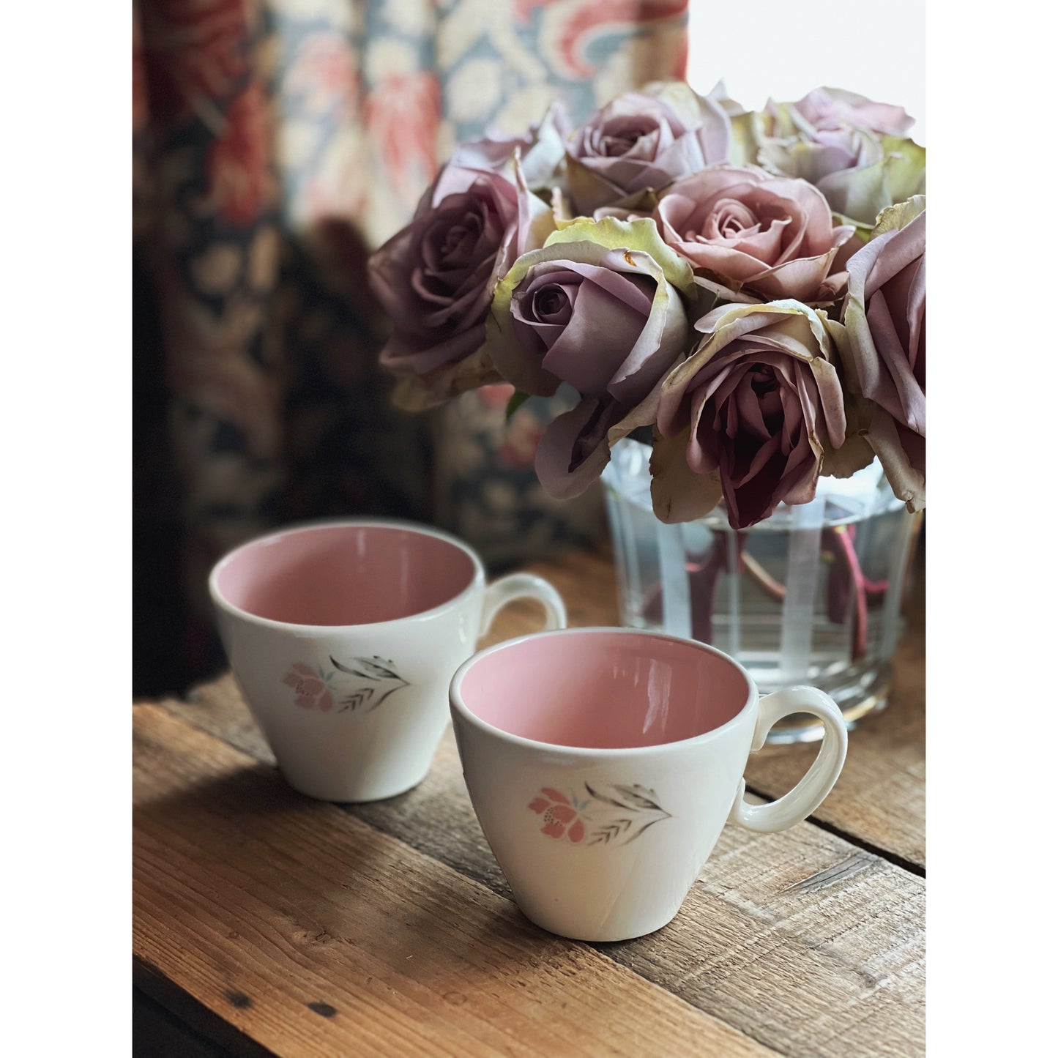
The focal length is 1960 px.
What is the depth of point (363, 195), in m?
0.912
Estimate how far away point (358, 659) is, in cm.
63.5
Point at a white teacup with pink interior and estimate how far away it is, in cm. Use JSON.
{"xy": [619, 768], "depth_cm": 54.9}
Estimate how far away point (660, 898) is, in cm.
58.5
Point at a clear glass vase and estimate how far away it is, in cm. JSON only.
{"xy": [775, 583], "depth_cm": 69.5}
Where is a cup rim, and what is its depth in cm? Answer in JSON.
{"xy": [603, 749], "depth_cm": 57.7}
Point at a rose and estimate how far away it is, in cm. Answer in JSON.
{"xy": [893, 344], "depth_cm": 57.0}
